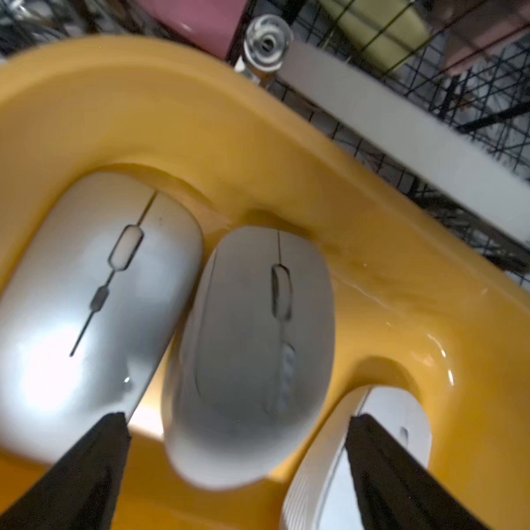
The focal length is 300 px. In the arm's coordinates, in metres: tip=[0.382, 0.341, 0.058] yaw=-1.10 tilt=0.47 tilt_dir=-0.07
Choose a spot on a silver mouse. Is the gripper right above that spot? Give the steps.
Silver mouse: at (87, 312)
Spot straight below the gripper: (237, 414)
Gap right in the image ≈ -0.050 m
Gap up in the image ≈ 0.034 m
Image right, in the arm's axes = (cos(yaw), sin(yaw)) = (cos(-1.10), sin(-1.10)) = (0.454, -0.891)
Image up, in the arm's axes = (-sin(yaw), cos(yaw)) = (0.891, 0.454)
Move = gap right × image right + gap up × image up = -0.050 × (0.454, -0.891) + 0.034 × (0.891, 0.454) = (0.008, 0.060) m
Target = tip + move = (0.382, 0.341) + (0.008, 0.060) = (0.390, 0.401) m
Distance to move = √(0.008² + 0.060²) = 0.061 m
Lined up (within 0.02 m)? 0.061 ≥ 0.02, so no
